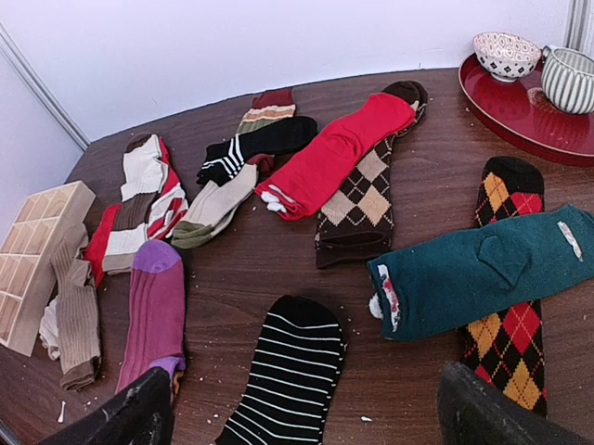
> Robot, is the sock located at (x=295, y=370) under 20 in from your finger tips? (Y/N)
Y
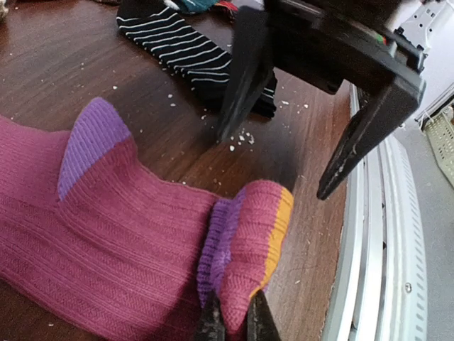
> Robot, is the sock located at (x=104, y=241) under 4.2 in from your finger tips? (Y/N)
Y
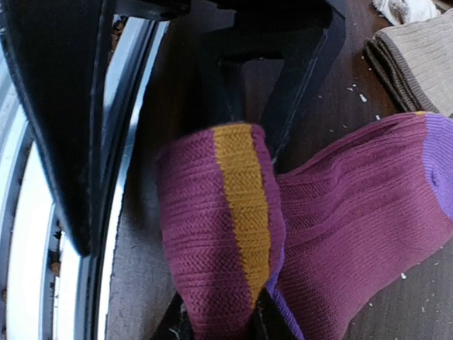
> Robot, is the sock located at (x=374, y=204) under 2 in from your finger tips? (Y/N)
N
